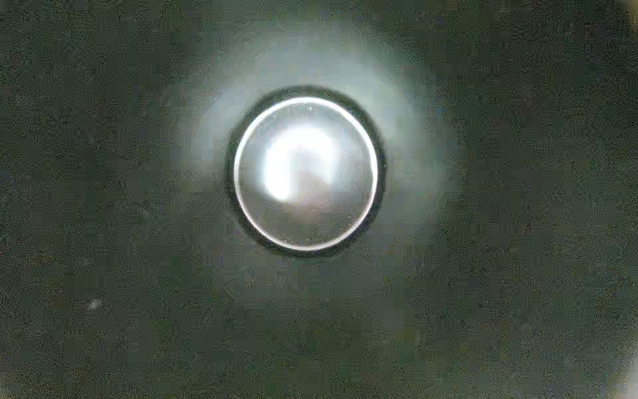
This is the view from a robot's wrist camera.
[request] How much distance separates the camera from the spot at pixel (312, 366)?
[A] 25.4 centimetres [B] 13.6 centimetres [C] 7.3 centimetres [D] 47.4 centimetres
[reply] C
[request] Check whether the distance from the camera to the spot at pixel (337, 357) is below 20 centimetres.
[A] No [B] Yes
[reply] B
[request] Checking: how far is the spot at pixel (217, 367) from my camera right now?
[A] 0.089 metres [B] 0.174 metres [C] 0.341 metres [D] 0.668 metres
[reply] A
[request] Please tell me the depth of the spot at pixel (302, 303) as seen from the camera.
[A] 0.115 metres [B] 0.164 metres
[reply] A
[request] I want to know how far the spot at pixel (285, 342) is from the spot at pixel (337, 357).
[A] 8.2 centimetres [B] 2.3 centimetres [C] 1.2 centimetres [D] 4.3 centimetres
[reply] B
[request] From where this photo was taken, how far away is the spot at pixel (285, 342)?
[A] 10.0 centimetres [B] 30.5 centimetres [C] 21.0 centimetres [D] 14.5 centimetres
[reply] A
